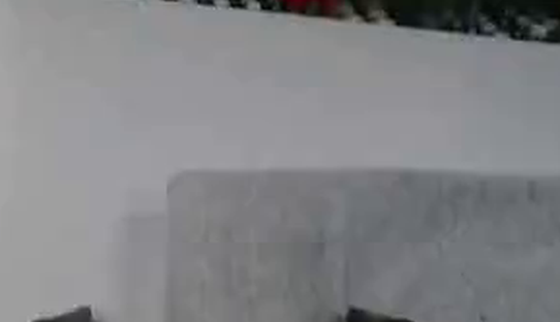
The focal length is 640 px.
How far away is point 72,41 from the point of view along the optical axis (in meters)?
0.443

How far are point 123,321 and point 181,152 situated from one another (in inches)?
5.14

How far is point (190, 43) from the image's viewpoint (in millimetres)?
480

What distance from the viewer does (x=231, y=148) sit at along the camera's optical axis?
355 millimetres

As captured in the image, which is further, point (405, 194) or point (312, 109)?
point (312, 109)

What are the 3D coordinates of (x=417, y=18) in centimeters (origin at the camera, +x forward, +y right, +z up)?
(142.1, 28.4, 30.2)

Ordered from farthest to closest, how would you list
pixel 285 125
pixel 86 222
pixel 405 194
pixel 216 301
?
pixel 285 125 > pixel 405 194 > pixel 86 222 > pixel 216 301

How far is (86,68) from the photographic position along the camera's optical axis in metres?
0.408

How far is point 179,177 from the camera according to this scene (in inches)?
11.82

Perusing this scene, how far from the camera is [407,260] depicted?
0.276m

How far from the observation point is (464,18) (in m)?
1.326

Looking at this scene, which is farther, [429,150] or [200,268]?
[429,150]

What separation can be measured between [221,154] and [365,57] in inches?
8.57

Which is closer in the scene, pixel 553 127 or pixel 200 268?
pixel 200 268

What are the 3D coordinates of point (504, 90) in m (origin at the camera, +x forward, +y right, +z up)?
(0.518, 0.168, 0.054)

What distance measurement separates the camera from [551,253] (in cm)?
29.8

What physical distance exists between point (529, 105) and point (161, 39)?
0.275 m

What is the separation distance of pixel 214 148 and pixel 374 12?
48.00 inches

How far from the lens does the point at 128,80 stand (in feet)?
1.329

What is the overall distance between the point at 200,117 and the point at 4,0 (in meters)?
0.234

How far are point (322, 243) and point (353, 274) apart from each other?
0.019 meters

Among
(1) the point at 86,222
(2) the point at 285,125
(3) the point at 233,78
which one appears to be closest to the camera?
(1) the point at 86,222

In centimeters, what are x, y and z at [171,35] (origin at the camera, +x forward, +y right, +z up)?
(48.9, -8.5, 9.6)
